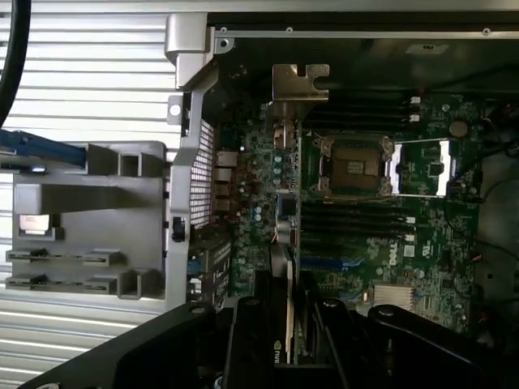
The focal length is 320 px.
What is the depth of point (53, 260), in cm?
43.1
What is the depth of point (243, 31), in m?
0.24
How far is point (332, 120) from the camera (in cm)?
37.7
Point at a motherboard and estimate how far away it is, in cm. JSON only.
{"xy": [386, 222], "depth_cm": 36.9}
